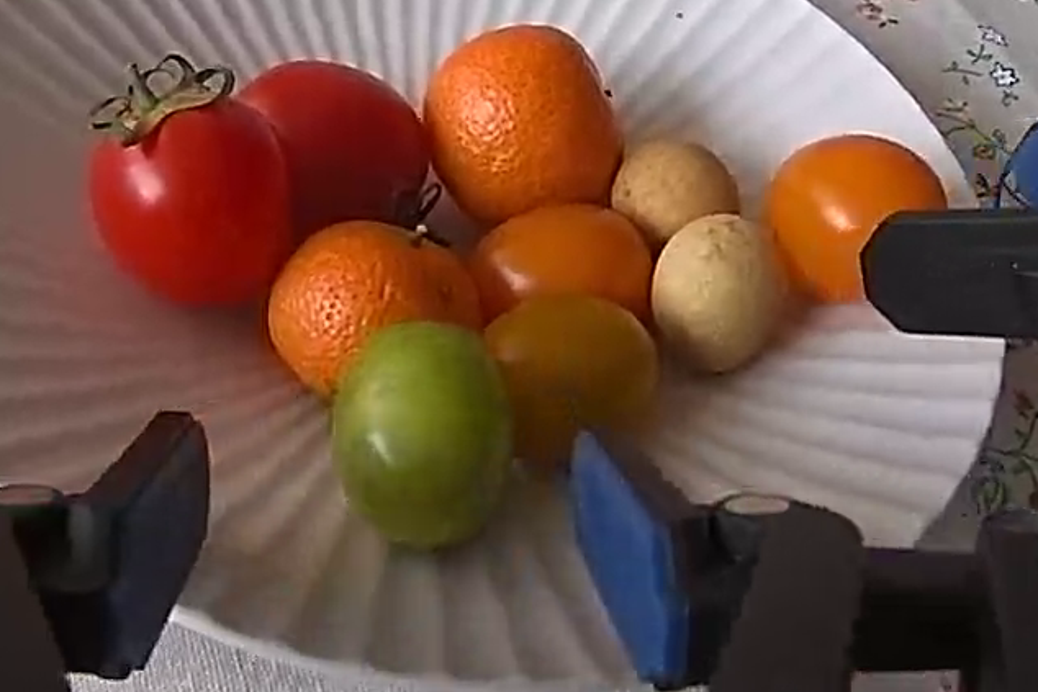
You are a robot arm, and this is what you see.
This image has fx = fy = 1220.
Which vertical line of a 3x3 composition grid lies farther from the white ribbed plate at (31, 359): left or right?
right
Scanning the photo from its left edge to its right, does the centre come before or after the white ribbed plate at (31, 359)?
after
